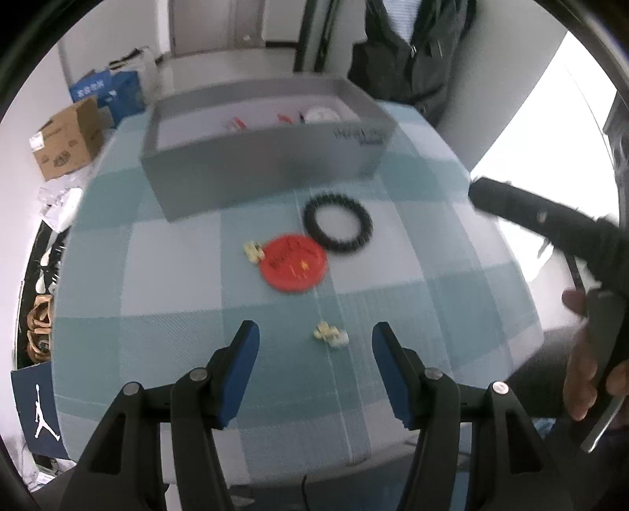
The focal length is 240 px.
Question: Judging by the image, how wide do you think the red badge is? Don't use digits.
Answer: Forty-two millimetres

